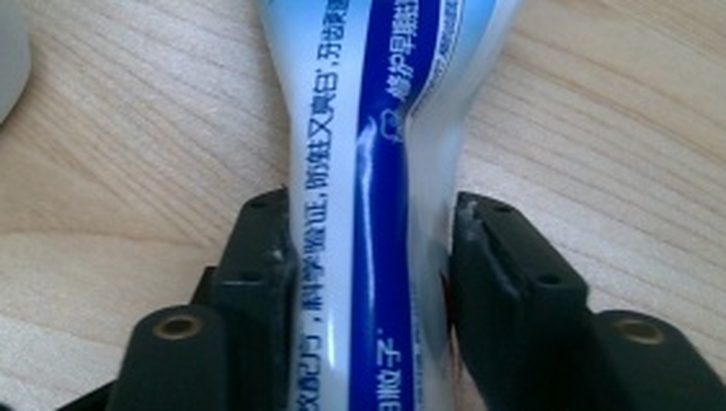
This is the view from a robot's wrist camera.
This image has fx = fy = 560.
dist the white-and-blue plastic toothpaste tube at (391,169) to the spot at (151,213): 5.4cm
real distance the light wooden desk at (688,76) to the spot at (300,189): 10.5cm
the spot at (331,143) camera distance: 8.5cm
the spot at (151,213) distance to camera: 11.0cm
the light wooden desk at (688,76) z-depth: 13.8cm
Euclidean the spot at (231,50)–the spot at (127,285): 5.4cm
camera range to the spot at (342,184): 8.3cm
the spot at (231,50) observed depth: 12.1cm
